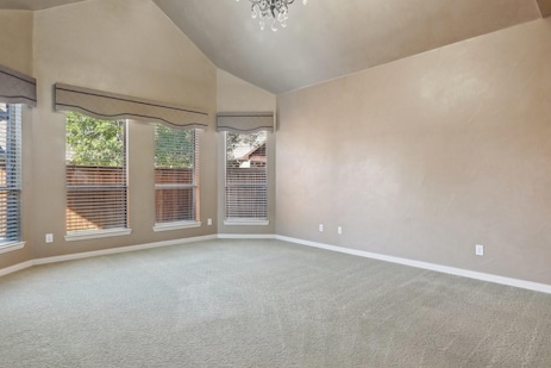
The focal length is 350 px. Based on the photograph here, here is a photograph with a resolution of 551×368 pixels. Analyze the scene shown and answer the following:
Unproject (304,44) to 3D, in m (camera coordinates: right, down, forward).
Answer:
(0.41, -2.01, 5.00)

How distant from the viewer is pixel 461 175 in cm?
414

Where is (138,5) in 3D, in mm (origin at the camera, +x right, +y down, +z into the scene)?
(-2139, -2795, 5457)

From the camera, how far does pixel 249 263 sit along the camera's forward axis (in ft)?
15.5

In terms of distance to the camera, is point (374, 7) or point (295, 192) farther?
point (295, 192)

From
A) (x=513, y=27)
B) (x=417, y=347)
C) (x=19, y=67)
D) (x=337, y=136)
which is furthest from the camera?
(x=337, y=136)

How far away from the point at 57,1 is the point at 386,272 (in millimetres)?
5450

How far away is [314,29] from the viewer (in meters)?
4.66

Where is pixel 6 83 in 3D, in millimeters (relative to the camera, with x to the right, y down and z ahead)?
(-3115, -1161, 4073)

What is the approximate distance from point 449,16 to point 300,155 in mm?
3085

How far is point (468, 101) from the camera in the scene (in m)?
4.06

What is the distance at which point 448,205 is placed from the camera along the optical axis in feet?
14.0

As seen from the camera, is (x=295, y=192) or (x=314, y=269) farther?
(x=295, y=192)

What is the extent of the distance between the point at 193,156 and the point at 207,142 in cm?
37

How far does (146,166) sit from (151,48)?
192 cm

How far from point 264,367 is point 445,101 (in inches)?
145

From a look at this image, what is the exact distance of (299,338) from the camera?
2.55m

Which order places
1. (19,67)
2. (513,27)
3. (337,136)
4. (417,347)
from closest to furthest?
(417,347)
(513,27)
(19,67)
(337,136)

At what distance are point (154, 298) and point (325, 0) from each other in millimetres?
3849

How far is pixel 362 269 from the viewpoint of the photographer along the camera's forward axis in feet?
14.6

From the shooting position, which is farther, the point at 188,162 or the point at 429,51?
the point at 188,162

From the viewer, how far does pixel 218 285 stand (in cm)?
382

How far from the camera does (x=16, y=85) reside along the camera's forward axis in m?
4.21
